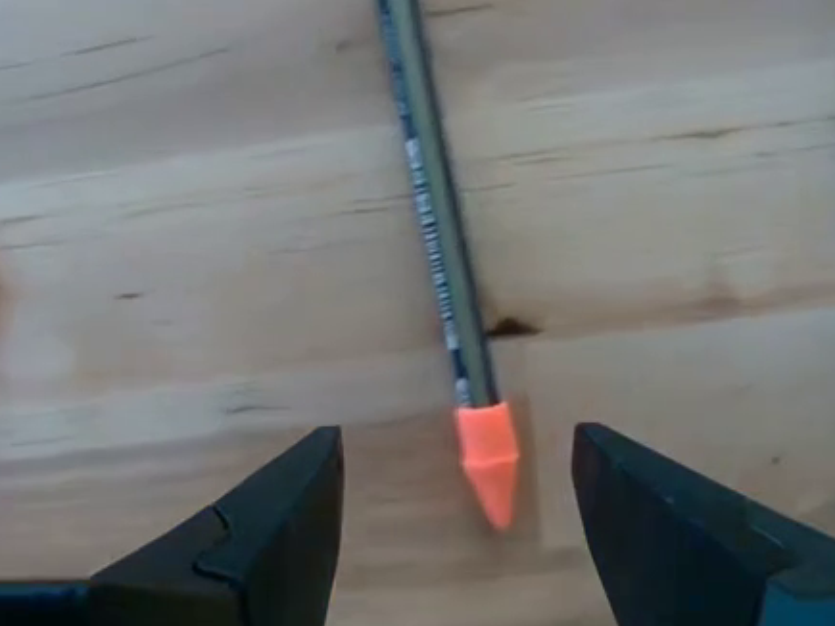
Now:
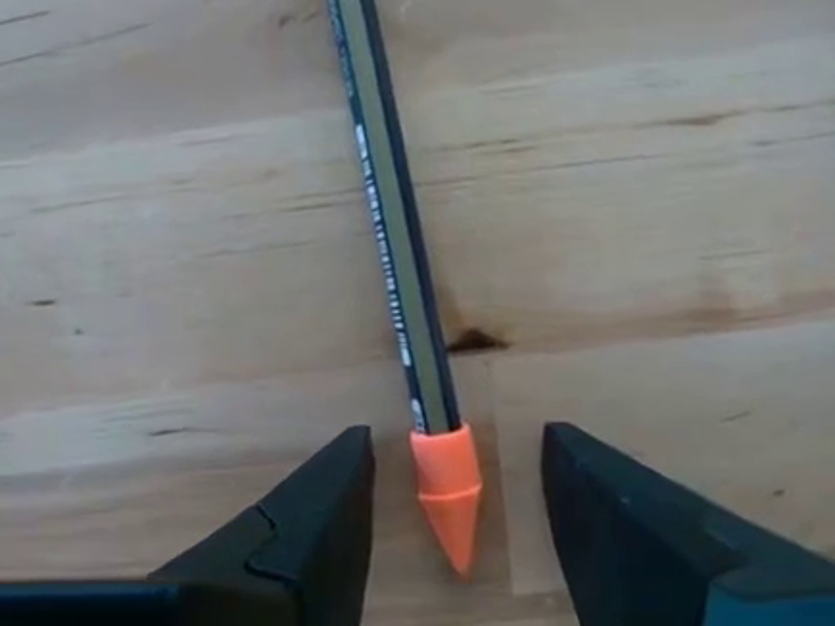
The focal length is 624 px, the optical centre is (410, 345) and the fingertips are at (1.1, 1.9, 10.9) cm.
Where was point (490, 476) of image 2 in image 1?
[524, 444]
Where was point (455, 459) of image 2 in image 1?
[495, 430]
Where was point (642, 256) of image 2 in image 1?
[657, 253]
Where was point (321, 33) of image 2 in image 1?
[374, 57]
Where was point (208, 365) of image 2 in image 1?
[277, 350]
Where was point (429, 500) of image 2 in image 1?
[471, 465]
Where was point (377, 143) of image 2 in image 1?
[427, 155]
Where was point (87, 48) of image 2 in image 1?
[172, 71]
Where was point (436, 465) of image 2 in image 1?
[477, 435]
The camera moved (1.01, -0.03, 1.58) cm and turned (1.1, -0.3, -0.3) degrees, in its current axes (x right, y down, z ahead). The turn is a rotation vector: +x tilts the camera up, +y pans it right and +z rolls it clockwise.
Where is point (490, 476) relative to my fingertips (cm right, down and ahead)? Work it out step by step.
Match in image 1: (524, 444)
Lens distortion: small
Corrected for the turn = (524, 444) rotated by (-1.1, 0.3, 0.3) degrees = (527, 457)
Disparity in x = 527 - 490 = 37 px
Pixels from centre = 527 - 410 = 117 px
Depth = (focal length × move right - pixels from centre × move ahead) / disparity = (624 × 1.01 - 117 × 1.58) / 37 = (630.24 - 184.86) / 37 = 445.38 / 37 = 12.0 cm
Right of the camera = (x - centre x) × depth / focal length = (490 - 410) × 12.0 / 624 = 1.5 cm
Down from the camera = (y - centre y) × depth / focal length = (476 - 345) × 12.0 / 624 = 2.5 cm
From the fingertips = (right, down, depth) - fingertips = (1.5, 2.5, 12.0) - (1.1, 1.9, 10.9) = (0.4, 0.6, 1.1) cm
Is that point where the fingertips would close? maybe
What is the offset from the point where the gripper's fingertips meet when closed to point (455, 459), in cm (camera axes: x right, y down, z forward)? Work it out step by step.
Match in image 1: (495, 430)
Lens distortion: small
Corrected for the turn = (495, 430) rotated by (-1.1, 0.3, 0.3) degrees = (498, 443)
Disparity in x = 498 - 455 = 43 px
Pixels from centre = 498 - 410 = 88 px
Depth = (focal length × move right - pixels from centre × move ahead) / disparity = (624 × 1.01 - 88 × 1.58) / 43 = (630.24 - 139.04) / 43 = 491.2 / 43 = 11.4 cm
Right of the camera = (x - centre x) × depth / focal length = (455 - 410) × 11.4 / 624 = 0.8 cm
Down from the camera = (y - centre y) × depth / focal length = (459 - 345) × 11.4 / 624 = 2.1 cm
From the fingertips = (right, down, depth) - fingertips = (0.8, 2.1, 11.4) - (1.1, 1.9, 10.9) = (-0.3, 0.2, 0.5) cm
Is that point where the fingertips would close? yes
